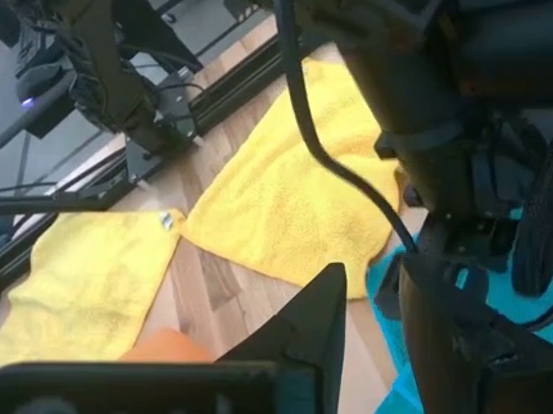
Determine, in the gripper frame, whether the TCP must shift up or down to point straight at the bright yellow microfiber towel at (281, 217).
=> down
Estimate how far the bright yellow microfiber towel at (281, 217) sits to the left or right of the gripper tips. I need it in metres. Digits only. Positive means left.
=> +0.067
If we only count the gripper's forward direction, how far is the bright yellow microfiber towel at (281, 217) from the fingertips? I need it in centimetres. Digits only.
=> 32.4
